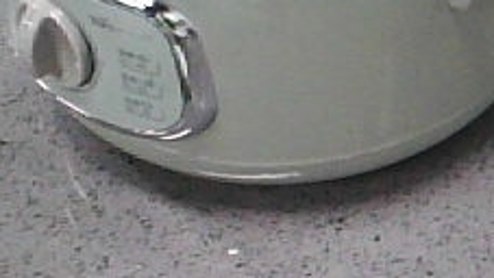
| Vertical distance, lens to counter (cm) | 35.4 |
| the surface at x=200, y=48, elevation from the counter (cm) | 10.0 |
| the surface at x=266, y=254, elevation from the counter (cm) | 0.0 |
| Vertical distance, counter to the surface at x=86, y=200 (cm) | 0.0 |
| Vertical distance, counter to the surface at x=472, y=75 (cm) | 5.5 |
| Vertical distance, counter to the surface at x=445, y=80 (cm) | 6.1 |
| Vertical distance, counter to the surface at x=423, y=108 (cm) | 5.1 |
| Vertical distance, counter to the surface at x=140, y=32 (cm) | 10.4 |
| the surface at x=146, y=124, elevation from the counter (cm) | 6.0 |
